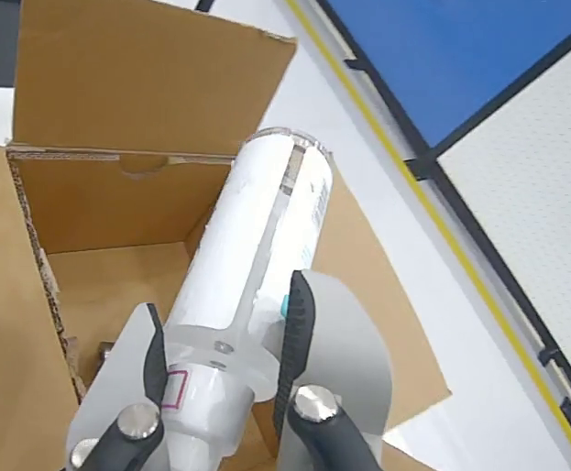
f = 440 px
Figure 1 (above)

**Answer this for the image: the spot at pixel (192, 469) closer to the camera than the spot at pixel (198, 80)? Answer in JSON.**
{"estimate": true}

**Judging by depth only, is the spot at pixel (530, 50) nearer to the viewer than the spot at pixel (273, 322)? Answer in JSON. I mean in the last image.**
{"estimate": false}

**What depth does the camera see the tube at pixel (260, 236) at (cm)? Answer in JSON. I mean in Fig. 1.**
{"estimate_cm": 13.1}

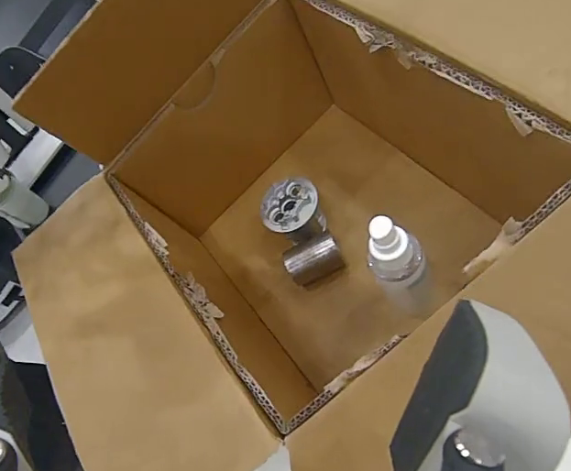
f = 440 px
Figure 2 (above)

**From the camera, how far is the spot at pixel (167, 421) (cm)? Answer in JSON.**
{"estimate_cm": 26.6}

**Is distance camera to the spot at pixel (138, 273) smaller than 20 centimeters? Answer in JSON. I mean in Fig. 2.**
{"estimate": false}

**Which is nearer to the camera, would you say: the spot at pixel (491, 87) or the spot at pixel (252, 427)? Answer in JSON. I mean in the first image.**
{"estimate": "spot at pixel (252, 427)"}

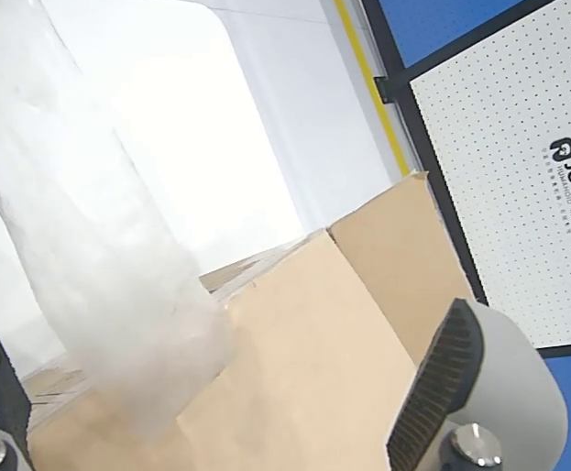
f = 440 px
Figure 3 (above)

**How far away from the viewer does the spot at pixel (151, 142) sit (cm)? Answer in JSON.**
{"estimate_cm": 38.8}

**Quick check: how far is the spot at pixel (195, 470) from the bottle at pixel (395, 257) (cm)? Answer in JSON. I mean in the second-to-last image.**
{"estimate_cm": 19.4}

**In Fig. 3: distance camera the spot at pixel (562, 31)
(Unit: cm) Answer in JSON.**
{"estimate_cm": 191.6}

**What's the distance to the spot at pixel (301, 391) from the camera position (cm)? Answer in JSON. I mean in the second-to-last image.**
{"estimate_cm": 35.3}

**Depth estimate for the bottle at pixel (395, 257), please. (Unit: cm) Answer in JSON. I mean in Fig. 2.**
{"estimate_cm": 31.9}

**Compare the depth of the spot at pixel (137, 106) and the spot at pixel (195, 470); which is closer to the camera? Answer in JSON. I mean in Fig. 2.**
{"estimate": "spot at pixel (195, 470)"}

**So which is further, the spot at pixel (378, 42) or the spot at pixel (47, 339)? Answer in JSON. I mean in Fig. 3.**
{"estimate": "spot at pixel (378, 42)"}

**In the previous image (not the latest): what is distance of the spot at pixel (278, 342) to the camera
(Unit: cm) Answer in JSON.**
{"estimate_cm": 43.3}

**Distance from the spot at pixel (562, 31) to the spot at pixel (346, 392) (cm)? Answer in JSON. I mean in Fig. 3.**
{"estimate_cm": 219.5}

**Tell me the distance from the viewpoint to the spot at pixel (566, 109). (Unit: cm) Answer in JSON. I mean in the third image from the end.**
{"estimate_cm": 209.2}

